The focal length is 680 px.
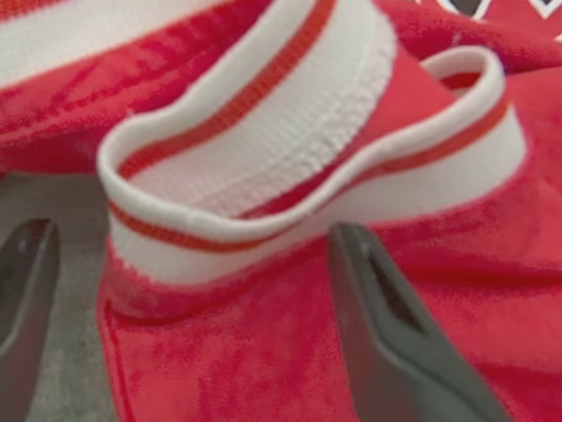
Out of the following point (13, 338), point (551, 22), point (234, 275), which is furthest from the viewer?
point (551, 22)

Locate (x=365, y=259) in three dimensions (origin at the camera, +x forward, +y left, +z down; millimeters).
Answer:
(97, -11, 7)

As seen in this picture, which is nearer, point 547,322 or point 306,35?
point 306,35

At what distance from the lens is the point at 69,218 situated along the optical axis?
4.93 inches

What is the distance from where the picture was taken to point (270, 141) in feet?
0.277

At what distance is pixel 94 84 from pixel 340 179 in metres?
0.034

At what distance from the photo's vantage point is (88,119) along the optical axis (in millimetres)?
81

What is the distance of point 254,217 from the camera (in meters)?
0.090

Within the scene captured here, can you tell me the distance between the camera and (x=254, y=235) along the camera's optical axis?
3.54 inches

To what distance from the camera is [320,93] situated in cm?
8.4

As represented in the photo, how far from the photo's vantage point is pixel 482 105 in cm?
9.8

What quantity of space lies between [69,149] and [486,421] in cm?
6.0

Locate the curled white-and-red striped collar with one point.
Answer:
[172,50]

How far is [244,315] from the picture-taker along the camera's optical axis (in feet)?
0.349

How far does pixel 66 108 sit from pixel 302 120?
29 mm

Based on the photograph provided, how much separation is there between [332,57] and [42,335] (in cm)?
5.2

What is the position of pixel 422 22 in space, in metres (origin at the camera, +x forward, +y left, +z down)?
(0.142, -0.028, -0.038)

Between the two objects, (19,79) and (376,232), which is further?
(376,232)
